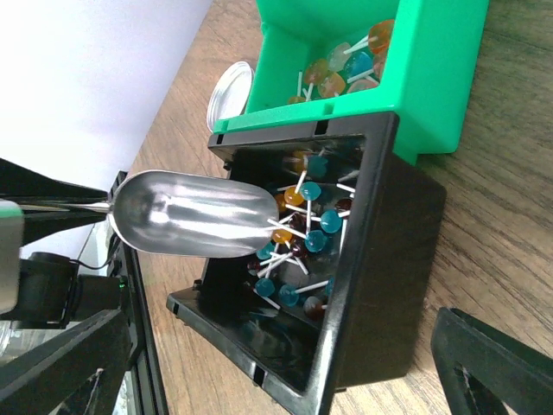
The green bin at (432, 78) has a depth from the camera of 148 mm.
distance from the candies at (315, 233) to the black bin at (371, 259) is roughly 97 mm
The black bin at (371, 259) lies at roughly 131 mm from the camera.
